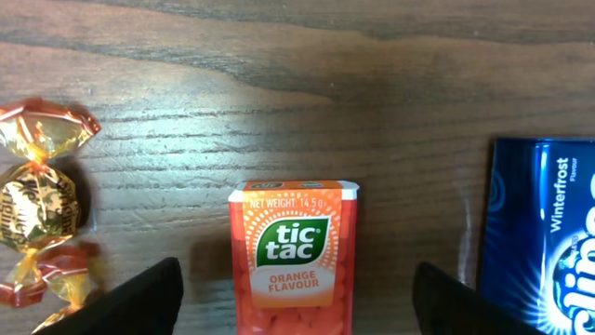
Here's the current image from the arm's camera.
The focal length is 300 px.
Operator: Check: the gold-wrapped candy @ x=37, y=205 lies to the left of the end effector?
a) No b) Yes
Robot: b)
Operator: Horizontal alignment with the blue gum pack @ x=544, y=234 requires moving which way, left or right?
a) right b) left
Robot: a)
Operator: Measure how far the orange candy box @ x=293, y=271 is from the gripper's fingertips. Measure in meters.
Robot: 0.009m
